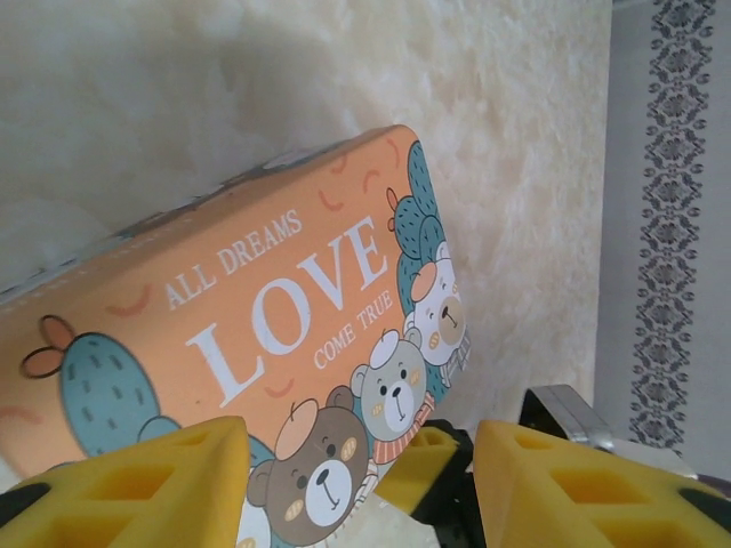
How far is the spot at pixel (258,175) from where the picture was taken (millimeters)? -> roughly 186 mm
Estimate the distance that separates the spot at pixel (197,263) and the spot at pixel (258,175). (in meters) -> roughly 0.073 m
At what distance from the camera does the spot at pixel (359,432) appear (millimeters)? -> roughly 178 mm
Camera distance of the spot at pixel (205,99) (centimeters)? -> roughly 19.8 cm
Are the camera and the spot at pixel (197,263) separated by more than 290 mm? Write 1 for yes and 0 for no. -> 0
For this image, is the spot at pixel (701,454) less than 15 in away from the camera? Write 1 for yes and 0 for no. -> 0
